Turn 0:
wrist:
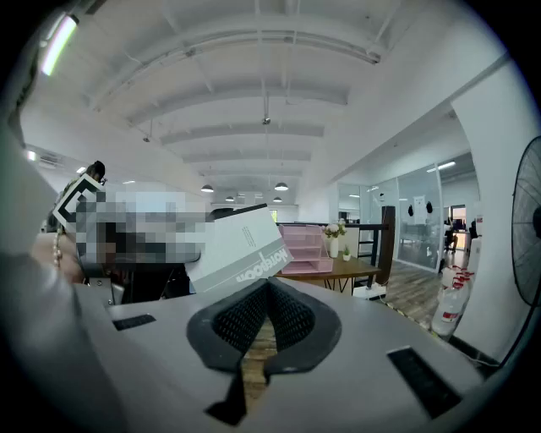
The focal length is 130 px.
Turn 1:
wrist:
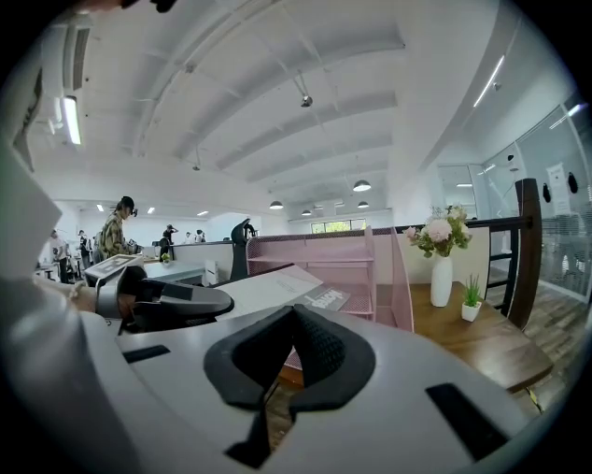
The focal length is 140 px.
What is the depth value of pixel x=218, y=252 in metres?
~1.32 m

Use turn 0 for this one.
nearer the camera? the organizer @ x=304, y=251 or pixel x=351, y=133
the organizer @ x=304, y=251

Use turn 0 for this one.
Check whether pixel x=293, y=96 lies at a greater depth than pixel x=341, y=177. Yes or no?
no

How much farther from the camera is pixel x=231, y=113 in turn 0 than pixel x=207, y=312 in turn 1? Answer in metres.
2.56 m

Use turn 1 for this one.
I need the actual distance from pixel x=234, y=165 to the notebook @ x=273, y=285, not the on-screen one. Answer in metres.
~5.17 m

